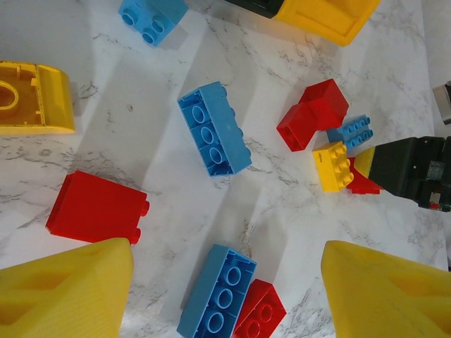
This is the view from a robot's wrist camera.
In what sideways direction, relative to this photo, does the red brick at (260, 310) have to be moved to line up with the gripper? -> Left
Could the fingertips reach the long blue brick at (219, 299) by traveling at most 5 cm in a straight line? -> No
